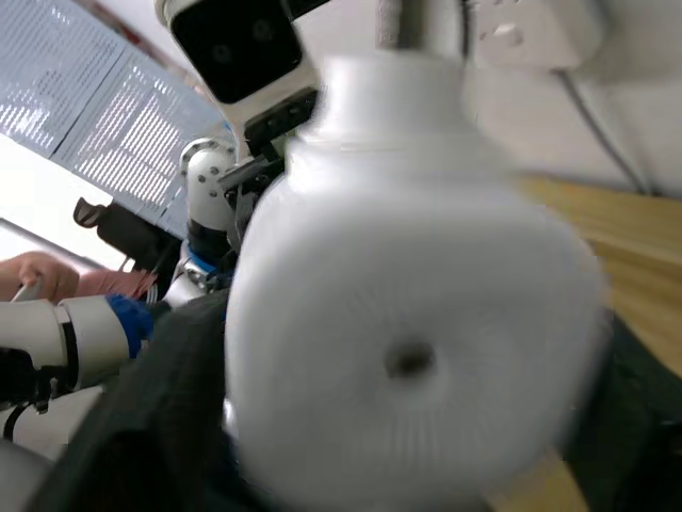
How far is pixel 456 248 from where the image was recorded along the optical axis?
0.06 meters

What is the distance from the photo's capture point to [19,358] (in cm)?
25.7

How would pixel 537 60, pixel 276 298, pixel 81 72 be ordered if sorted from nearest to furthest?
1. pixel 276 298
2. pixel 537 60
3. pixel 81 72

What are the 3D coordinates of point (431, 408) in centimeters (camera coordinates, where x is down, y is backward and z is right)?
(2.5, -6.8, 1.4)

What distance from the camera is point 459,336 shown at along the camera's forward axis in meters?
0.07

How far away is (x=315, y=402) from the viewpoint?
0.07 meters

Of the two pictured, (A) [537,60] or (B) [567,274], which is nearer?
(B) [567,274]

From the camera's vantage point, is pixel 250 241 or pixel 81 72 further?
pixel 81 72

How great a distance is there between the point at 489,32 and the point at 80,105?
1175 mm

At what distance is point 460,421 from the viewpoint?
6.8 cm

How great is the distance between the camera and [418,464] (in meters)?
0.07

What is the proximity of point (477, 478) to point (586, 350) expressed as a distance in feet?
0.09

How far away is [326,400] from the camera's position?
6.6 cm

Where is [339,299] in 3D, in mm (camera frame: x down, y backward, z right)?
(6, -61, -1)

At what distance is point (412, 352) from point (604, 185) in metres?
0.45

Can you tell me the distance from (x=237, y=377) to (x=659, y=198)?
1.466ft

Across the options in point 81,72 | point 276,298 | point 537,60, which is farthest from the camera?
point 81,72

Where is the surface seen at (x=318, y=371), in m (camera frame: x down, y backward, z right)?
(0.018, -0.064, -0.004)

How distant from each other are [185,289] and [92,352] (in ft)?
0.28

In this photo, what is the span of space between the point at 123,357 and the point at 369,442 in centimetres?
27.9

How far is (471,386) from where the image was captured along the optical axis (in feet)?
0.22

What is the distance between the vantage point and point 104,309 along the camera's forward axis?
293mm

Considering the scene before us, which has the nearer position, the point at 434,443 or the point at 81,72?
the point at 434,443
